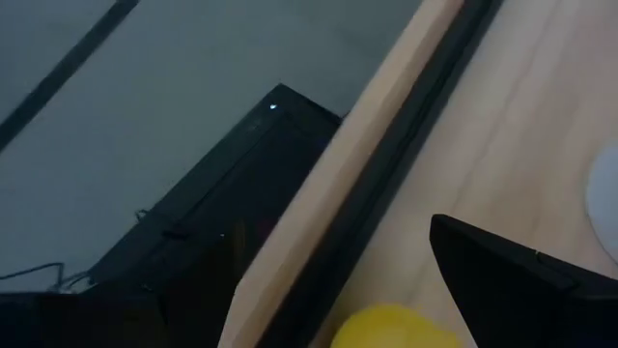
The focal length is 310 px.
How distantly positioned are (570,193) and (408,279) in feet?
0.339

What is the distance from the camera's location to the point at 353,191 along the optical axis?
144 mm

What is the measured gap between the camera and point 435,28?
0.572ft

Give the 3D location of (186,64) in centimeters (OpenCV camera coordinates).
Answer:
(-44.5, -40.4, 111.4)

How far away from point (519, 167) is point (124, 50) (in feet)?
4.302

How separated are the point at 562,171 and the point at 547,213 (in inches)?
1.04

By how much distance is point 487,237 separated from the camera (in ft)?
0.278

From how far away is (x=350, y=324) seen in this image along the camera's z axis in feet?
0.413

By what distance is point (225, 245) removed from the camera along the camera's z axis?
0.285 feet

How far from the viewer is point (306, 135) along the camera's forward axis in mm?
458

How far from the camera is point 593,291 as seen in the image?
0.186 ft

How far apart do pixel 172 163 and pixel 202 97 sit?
25.4 centimetres

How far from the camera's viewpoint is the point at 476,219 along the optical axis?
165 mm

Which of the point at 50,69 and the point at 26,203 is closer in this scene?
the point at 26,203

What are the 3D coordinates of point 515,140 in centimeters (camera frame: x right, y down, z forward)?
(11.6, -2.1, 17.6)

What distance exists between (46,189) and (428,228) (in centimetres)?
122.4

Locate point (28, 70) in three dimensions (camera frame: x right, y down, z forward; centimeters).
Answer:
(-99.0, -37.5, 108.5)

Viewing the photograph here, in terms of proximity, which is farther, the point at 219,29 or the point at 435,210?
the point at 219,29

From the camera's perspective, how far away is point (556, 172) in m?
0.172

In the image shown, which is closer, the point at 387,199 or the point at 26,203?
the point at 387,199

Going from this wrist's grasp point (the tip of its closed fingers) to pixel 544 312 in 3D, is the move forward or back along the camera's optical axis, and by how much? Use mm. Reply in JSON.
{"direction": "back", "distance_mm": 48}

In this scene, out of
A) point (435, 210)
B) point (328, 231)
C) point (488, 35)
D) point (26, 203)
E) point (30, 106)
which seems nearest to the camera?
point (328, 231)

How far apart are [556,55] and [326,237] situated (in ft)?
0.599

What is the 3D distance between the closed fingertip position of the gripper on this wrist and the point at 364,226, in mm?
34

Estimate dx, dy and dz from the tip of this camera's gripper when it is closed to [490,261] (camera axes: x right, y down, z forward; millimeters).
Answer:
(34, 2, -33)

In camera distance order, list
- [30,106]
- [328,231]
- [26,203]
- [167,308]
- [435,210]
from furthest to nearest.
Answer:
[30,106], [26,203], [435,210], [328,231], [167,308]

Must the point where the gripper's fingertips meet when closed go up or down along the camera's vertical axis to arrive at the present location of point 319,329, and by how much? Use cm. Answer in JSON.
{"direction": "down", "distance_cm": 4.8}
